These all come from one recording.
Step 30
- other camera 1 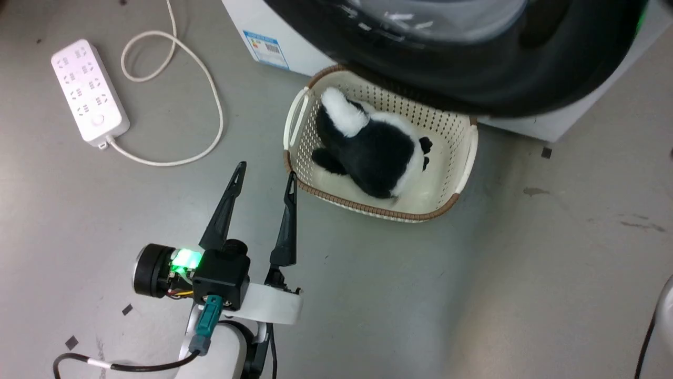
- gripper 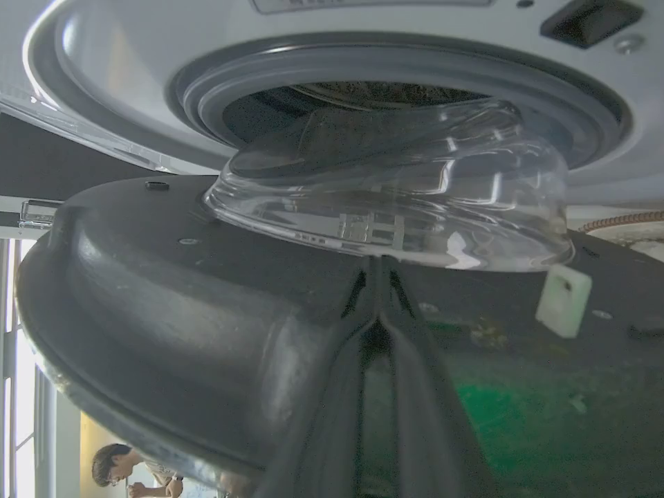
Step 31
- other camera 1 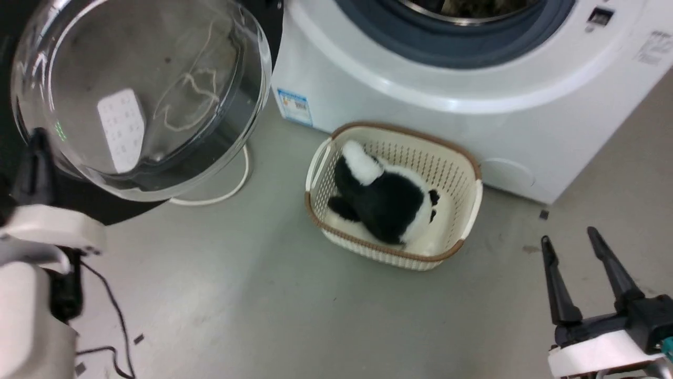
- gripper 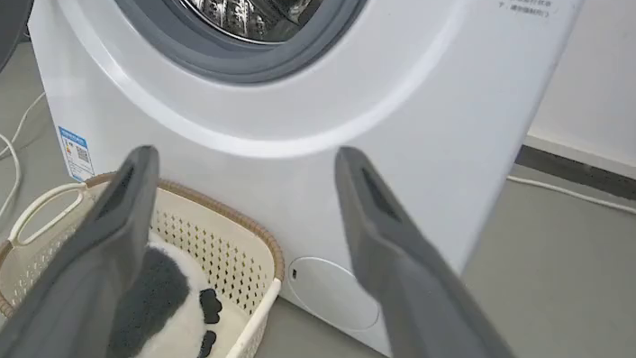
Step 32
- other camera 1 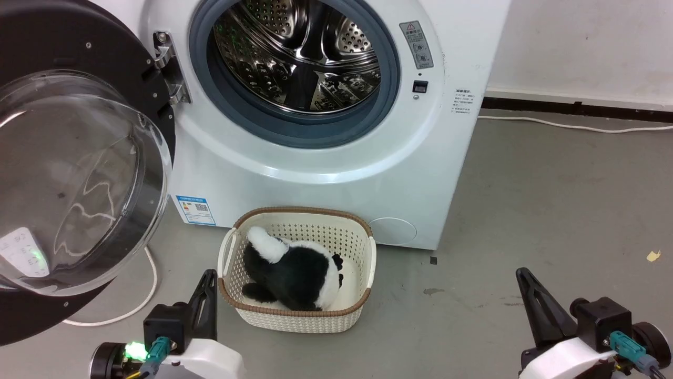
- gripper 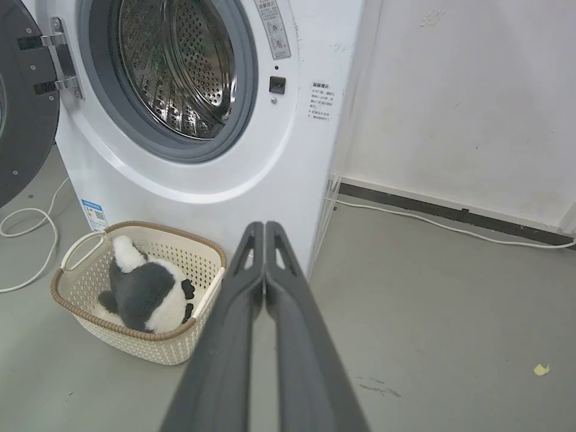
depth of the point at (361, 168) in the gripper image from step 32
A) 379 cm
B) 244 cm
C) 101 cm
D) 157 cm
C
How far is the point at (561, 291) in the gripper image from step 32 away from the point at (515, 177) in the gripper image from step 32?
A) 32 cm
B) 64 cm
A
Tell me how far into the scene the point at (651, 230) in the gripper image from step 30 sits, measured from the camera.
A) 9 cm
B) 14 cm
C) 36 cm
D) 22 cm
C
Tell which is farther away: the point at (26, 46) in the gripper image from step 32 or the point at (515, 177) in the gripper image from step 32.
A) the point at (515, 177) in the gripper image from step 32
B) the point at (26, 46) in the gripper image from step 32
A
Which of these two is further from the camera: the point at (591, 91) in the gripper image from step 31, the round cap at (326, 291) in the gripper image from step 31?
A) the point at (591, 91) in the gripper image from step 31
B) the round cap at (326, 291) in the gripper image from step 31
A
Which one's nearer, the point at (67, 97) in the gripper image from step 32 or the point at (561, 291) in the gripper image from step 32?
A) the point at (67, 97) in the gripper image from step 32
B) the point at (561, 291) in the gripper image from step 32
A
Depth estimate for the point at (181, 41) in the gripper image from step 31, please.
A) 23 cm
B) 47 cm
B
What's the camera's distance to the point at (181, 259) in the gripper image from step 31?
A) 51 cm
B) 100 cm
A
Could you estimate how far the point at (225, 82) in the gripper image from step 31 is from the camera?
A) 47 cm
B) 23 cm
A
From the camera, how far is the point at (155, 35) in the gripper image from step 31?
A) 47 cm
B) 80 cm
A
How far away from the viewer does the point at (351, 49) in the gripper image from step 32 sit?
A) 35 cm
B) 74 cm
A
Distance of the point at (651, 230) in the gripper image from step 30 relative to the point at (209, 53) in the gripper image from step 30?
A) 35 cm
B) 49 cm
B
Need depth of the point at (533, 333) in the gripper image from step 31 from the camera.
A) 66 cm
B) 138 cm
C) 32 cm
A
